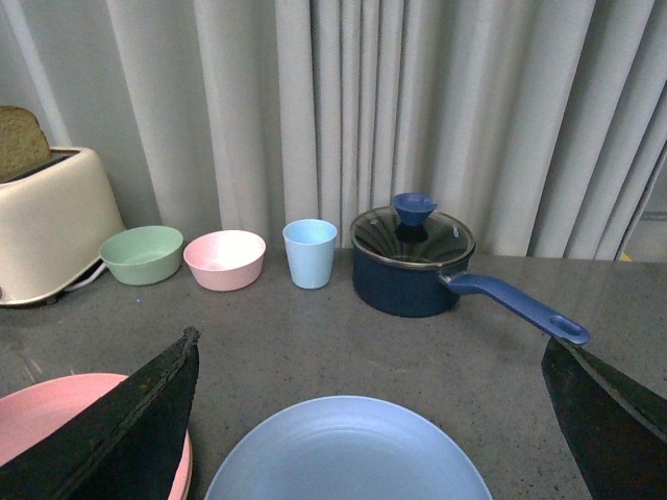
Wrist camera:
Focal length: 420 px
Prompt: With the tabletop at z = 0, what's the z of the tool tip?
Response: Roughly 27.6 cm

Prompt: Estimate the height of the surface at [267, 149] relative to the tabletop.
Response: Roughly 16.3 cm

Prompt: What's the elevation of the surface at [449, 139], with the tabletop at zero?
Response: Roughly 19.0 cm

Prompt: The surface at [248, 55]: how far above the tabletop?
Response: Roughly 30.1 cm

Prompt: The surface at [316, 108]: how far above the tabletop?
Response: Roughly 23.4 cm

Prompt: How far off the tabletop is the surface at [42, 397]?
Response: Roughly 3.0 cm

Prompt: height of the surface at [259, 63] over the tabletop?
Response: Roughly 29.0 cm

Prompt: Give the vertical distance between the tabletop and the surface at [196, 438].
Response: Roughly 0.0 cm

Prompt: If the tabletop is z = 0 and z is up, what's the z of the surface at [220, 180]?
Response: Roughly 11.9 cm

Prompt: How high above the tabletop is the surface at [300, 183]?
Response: Roughly 12.1 cm

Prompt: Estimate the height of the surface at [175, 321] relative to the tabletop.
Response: Roughly 0.0 cm

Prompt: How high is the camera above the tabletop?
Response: Roughly 34.5 cm

